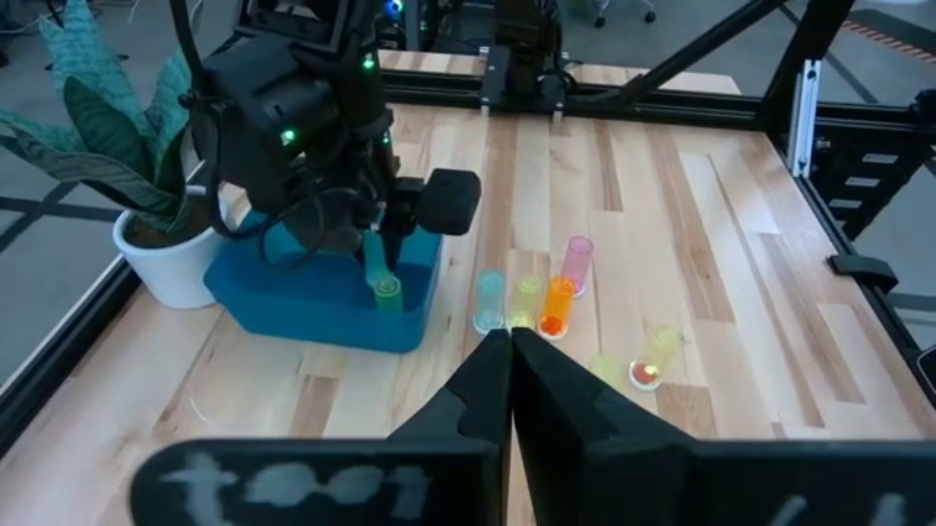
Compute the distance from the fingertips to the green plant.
About 38 cm straight-line.
